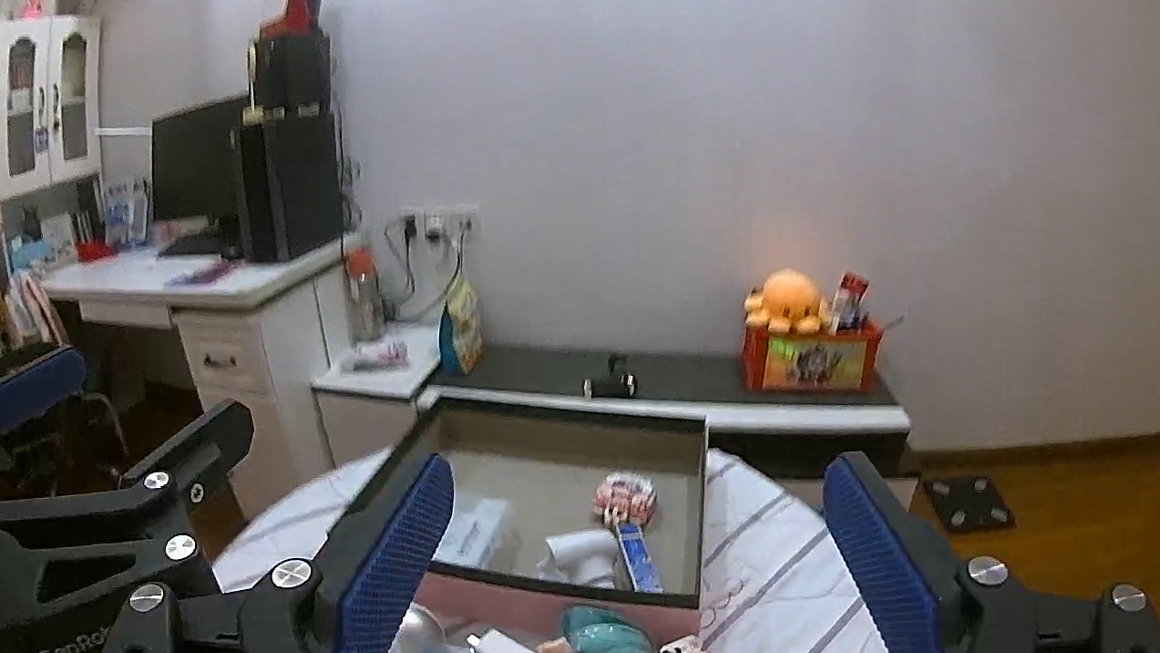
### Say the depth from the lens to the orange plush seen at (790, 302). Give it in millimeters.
Around 1291 millimeters

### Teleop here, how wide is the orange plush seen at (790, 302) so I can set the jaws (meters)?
Around 0.191 meters

